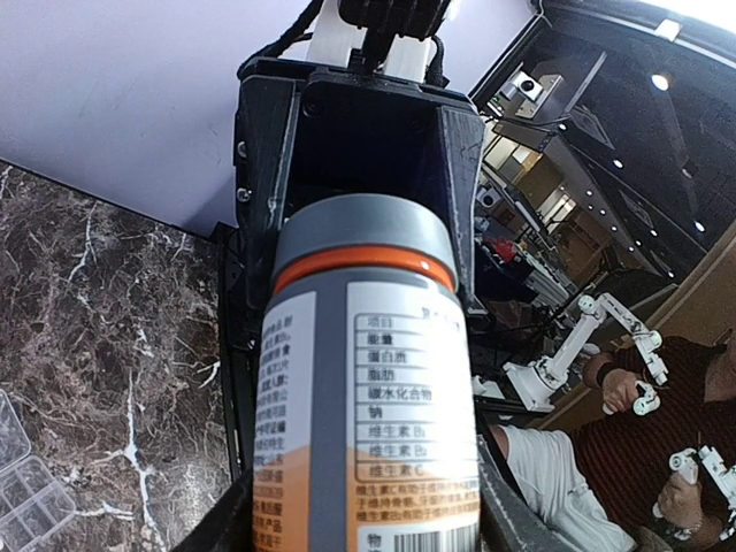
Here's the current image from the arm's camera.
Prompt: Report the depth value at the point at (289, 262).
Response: 9.0 centimeters

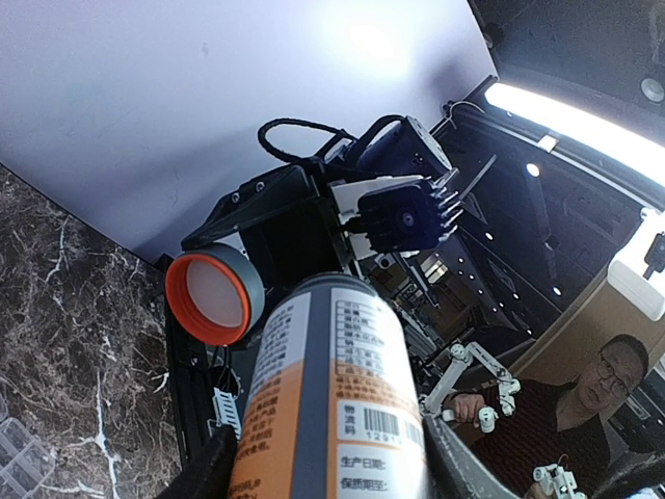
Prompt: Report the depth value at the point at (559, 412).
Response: 80.5 centimeters

